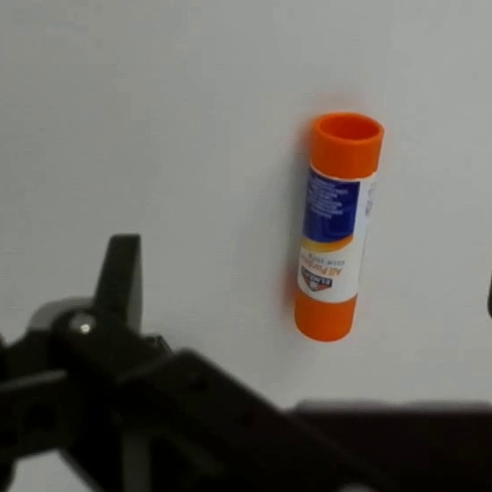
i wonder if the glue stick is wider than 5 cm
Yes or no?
No
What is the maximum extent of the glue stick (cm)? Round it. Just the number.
10
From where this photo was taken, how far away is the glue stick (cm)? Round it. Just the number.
26
